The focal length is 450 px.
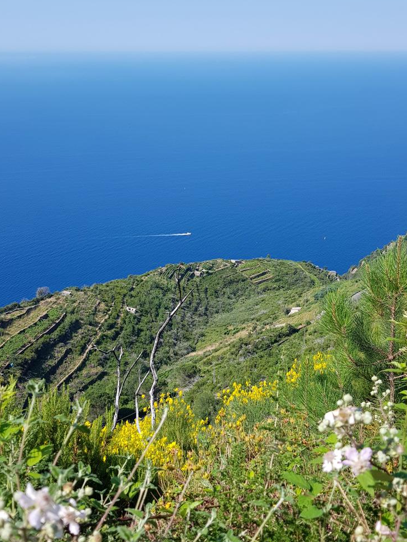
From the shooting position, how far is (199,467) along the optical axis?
252cm

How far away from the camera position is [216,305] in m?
47.8

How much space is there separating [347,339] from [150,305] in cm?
3924

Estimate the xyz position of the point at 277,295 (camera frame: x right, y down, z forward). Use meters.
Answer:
(7.70, 2.56, 46.64)

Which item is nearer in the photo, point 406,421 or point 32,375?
point 406,421

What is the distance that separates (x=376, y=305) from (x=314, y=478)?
1.83 metres

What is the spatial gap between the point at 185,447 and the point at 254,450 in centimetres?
119

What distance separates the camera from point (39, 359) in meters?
33.6

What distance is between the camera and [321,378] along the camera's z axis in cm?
405

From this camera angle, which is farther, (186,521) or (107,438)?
(107,438)

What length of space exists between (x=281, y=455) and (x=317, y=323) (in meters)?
1.73

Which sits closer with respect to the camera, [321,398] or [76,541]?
[76,541]

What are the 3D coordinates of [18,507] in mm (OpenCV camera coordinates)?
(-641, 819, 1592)

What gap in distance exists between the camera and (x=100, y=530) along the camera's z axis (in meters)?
1.70

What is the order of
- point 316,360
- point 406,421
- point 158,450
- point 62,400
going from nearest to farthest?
point 406,421
point 62,400
point 158,450
point 316,360

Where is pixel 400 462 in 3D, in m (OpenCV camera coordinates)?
(0.60, 0.58, 1.37)

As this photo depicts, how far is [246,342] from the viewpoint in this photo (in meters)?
31.3

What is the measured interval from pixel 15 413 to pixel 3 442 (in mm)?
996

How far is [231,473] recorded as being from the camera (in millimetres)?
2462

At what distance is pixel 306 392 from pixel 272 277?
166 feet

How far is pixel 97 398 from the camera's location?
96.0 feet

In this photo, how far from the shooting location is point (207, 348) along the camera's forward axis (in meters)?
36.6

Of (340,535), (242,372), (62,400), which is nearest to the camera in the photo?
(340,535)
